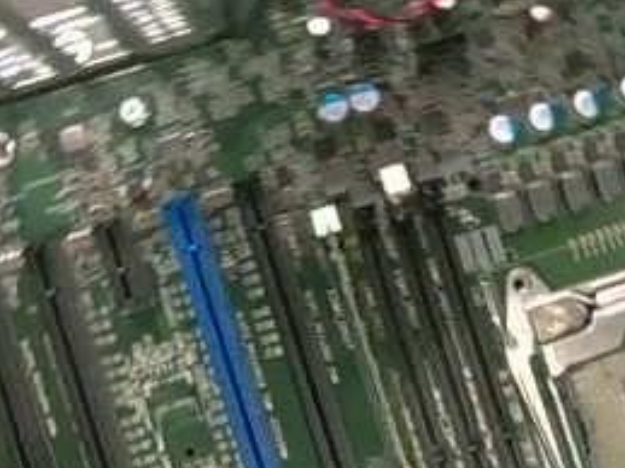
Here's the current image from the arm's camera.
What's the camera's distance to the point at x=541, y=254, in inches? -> around 11.1 inches
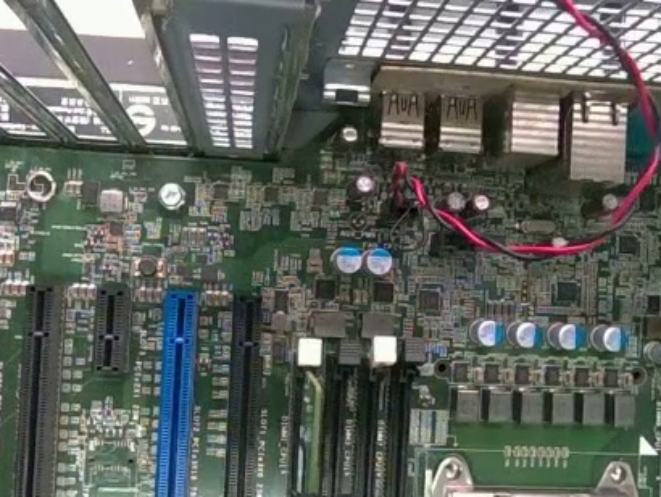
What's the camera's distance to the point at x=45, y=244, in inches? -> around 7.6 inches
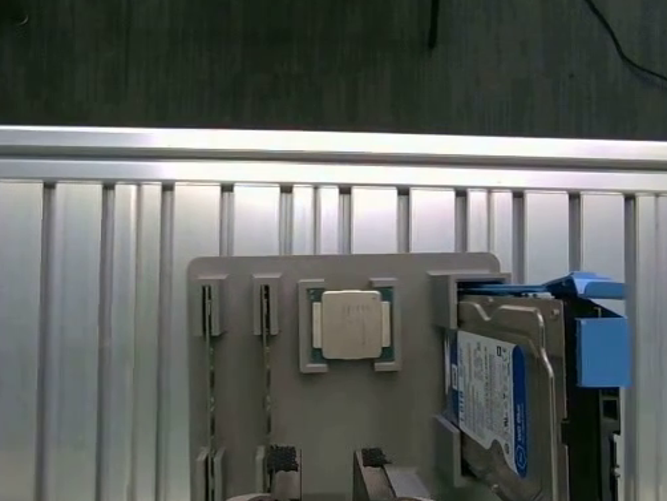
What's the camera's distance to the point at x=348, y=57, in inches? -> around 49.0 inches
